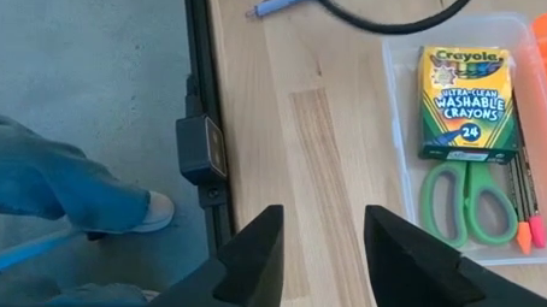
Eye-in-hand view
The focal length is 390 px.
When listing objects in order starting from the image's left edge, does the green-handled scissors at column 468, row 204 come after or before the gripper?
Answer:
After.
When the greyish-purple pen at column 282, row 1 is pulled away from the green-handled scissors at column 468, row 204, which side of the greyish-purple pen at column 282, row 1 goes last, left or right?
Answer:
Right.
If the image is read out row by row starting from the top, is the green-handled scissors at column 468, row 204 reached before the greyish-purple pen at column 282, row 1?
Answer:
No.
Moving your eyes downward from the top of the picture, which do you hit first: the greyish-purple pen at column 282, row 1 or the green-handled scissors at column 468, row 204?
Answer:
The greyish-purple pen.
